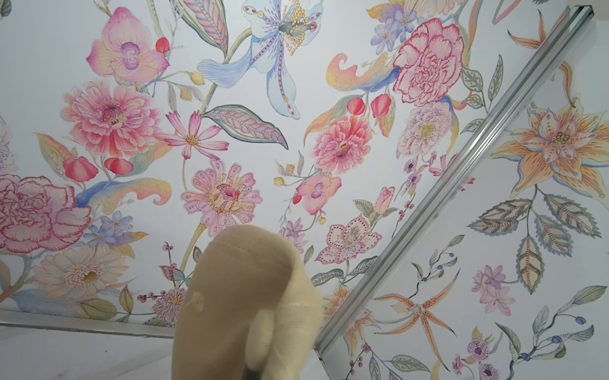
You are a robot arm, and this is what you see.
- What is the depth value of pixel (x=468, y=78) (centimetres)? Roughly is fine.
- roughly 68 cm
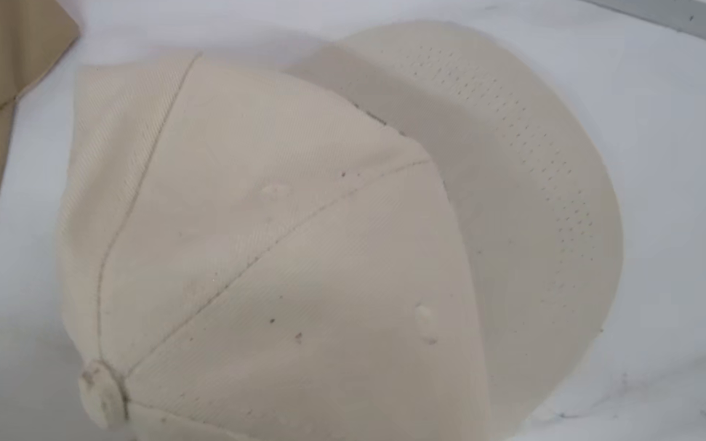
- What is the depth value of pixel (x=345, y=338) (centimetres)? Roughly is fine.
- roughly 11 cm
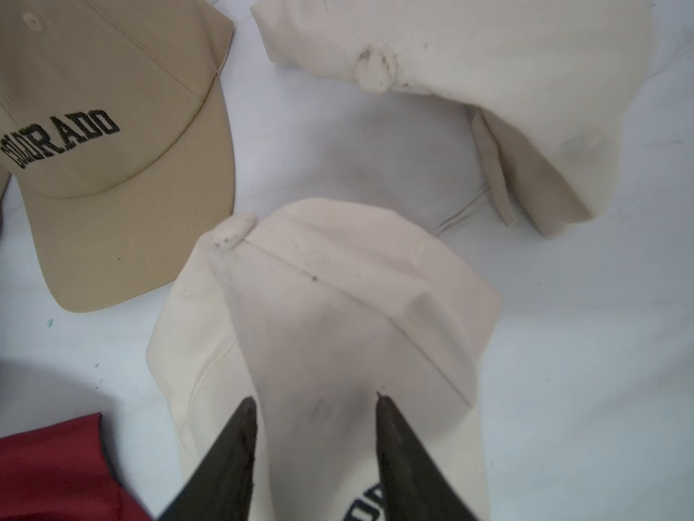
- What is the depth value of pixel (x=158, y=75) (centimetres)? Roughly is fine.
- roughly 17 cm
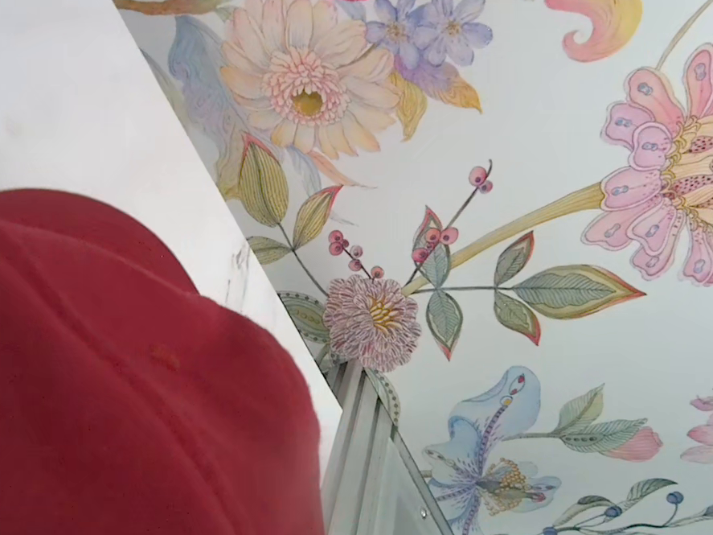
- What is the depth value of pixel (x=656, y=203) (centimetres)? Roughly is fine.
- roughly 41 cm
